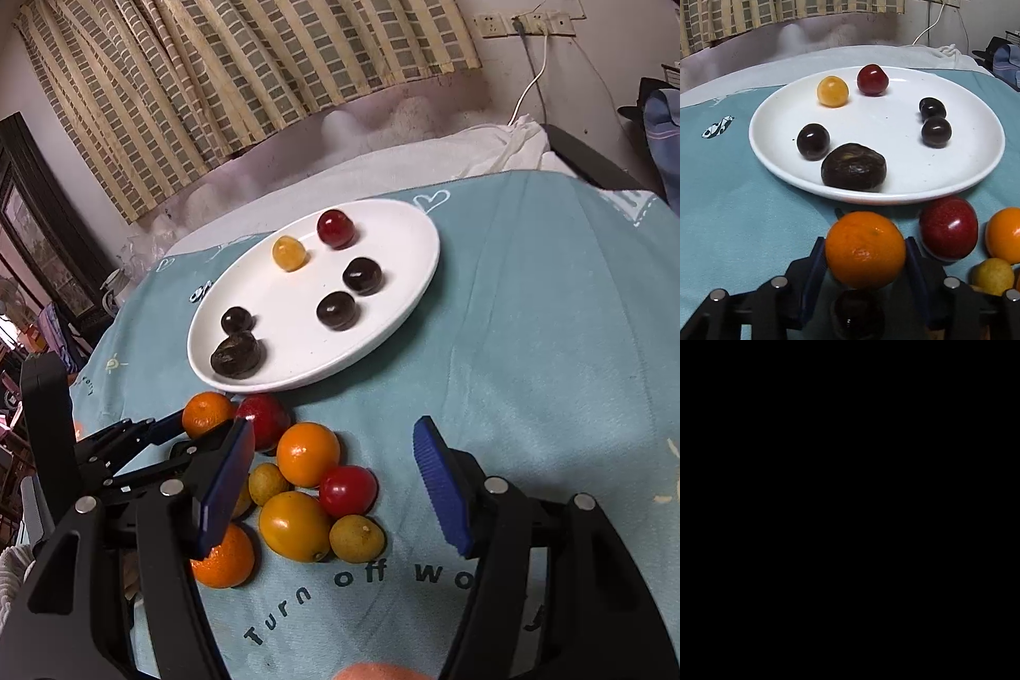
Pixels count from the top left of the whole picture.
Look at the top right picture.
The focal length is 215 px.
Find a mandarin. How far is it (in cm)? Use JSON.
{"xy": [865, 249], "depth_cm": 9.7}
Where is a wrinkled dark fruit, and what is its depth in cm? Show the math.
Position in the image: (853, 170)
Edges: (821, 163), (886, 170)
Span in pixels = √((886 - 821)² + (170 - 163)²) = 65 px
Real span ≈ 4.4 cm
Distance from the camera = focal length · real span / span in pixels = 215 · 4.4 / 65 = 14.6 cm
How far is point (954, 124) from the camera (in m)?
0.222
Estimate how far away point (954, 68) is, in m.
0.346
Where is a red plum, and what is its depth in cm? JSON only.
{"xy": [947, 227], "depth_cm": 11.0}
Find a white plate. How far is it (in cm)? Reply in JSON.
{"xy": [969, 161], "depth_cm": 17.7}
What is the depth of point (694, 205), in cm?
15.1
